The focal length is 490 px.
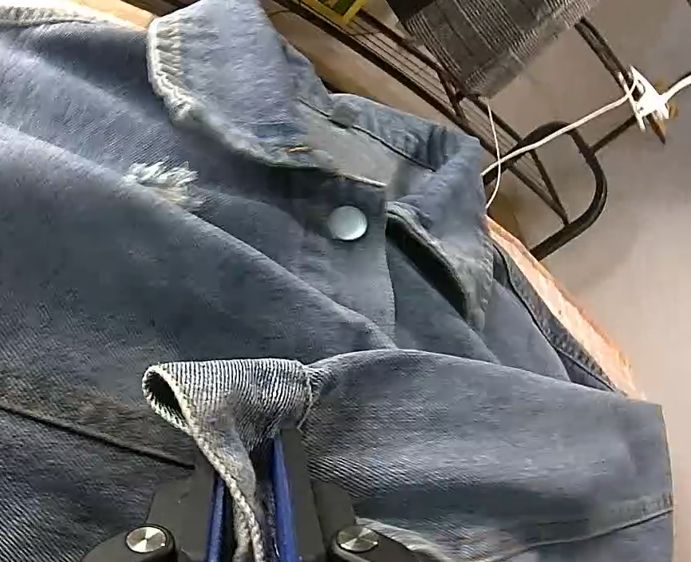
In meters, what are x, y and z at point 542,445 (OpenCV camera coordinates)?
(0.085, 0.065, 0.186)

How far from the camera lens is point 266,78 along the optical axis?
0.197 m

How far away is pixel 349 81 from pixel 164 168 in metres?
1.115

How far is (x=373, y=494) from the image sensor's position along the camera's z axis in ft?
0.420

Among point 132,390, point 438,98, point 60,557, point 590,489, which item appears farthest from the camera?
point 438,98

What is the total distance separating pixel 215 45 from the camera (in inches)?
7.57

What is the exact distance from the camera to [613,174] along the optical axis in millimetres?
1397

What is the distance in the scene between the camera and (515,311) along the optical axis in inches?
11.22

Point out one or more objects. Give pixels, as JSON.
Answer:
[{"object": "desk", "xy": [580, 311]}]

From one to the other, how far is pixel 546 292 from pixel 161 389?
0.369 meters

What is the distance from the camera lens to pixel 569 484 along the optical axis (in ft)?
0.637

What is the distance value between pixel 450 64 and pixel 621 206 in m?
0.997

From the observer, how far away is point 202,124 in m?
0.167

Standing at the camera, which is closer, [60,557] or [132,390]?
[60,557]

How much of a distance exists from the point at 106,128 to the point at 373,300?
12.4 centimetres

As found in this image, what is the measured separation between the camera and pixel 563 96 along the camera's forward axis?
1238mm

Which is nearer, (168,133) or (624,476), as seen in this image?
(168,133)

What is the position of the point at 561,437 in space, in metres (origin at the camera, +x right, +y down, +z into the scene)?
(0.102, 0.068, 0.202)
